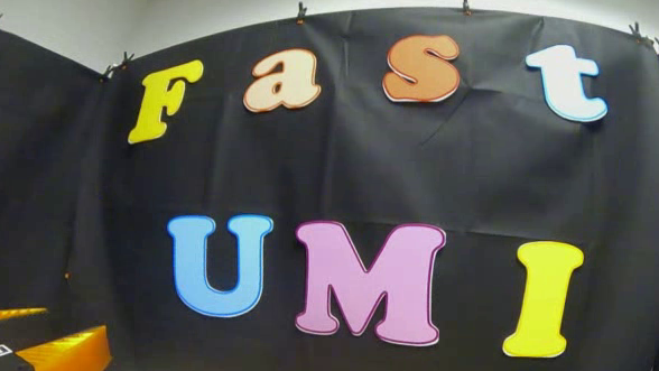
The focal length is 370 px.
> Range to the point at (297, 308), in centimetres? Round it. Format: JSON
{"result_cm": 78}
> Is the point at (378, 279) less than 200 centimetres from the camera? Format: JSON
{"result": true}
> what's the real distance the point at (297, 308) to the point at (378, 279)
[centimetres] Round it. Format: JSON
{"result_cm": 21}
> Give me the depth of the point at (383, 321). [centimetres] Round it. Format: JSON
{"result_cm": 71}
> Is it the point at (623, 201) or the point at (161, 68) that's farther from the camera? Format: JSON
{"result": "point at (161, 68)"}
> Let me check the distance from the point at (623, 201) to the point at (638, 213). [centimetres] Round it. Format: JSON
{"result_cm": 5}
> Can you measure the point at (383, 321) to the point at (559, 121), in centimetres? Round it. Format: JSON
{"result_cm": 65}
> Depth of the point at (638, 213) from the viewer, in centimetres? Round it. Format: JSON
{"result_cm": 56}
